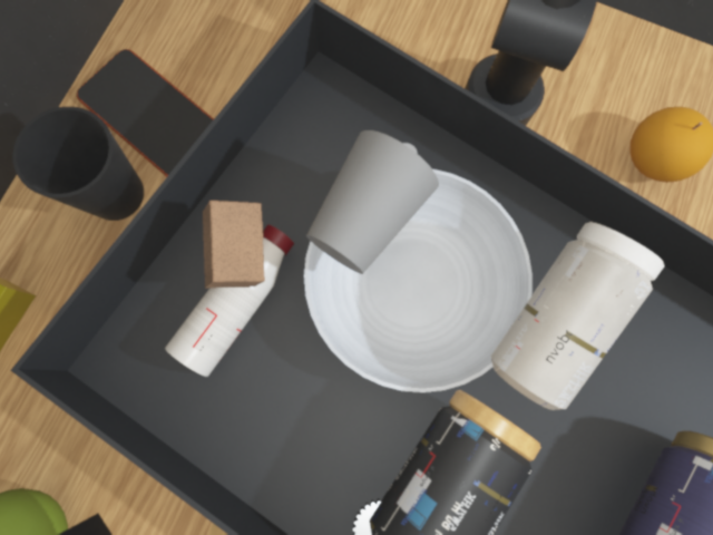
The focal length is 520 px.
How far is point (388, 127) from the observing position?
1.717 ft

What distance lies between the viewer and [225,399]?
46.4cm

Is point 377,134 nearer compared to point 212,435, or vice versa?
point 377,134

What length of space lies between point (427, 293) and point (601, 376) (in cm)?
17.4

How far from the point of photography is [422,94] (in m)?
0.492

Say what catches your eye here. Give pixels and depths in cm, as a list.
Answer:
- bowl (427, 293): 48.4 cm
- phone (144, 109): 51.6 cm
- jar (575, 315): 36.6 cm

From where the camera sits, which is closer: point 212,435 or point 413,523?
point 413,523

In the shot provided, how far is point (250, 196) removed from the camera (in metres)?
0.505

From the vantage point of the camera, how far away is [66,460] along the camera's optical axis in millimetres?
454

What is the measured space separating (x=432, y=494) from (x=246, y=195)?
1.023 feet

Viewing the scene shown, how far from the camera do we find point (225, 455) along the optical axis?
45.4 centimetres

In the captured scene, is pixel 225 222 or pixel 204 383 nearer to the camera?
pixel 225 222

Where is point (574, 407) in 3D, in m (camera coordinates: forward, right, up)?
(0.469, 0.196, -0.125)

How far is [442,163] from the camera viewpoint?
516 millimetres

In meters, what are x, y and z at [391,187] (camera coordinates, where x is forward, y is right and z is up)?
(0.388, 0.026, 0.060)

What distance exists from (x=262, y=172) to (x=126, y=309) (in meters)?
0.180

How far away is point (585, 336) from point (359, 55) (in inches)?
12.84

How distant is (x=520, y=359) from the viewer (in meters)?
0.380
